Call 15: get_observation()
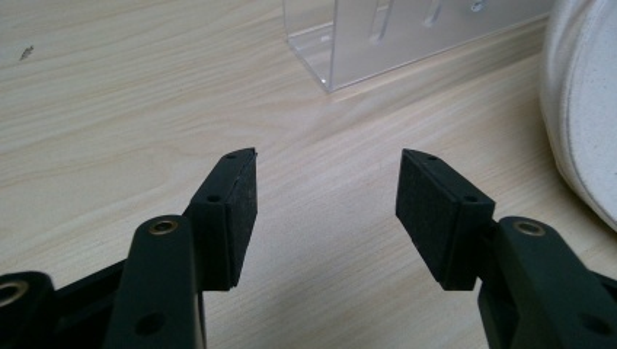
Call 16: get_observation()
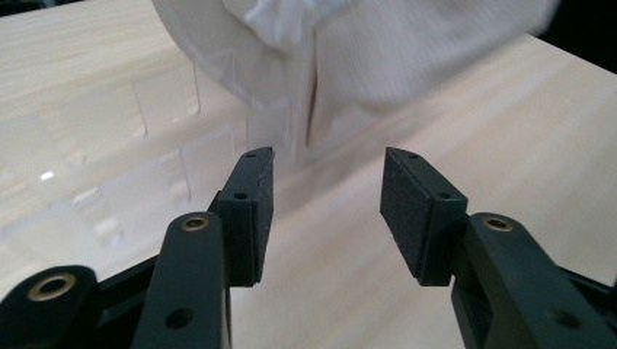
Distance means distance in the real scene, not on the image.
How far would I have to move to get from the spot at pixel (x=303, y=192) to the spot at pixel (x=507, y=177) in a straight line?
The distance is about 6.4 inches.
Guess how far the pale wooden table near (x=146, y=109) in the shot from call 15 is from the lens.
The depth is 7.5 inches.
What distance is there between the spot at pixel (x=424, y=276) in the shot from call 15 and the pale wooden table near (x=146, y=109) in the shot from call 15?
They're about 7.1 inches apart.
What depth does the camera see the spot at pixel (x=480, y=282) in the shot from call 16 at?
Looks like 2.6 inches.
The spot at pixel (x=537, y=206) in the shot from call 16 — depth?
Its depth is about 9.2 inches.
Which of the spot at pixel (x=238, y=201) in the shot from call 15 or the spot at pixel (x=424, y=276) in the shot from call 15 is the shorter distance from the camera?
The spot at pixel (x=238, y=201) in the shot from call 15, by the look of it.
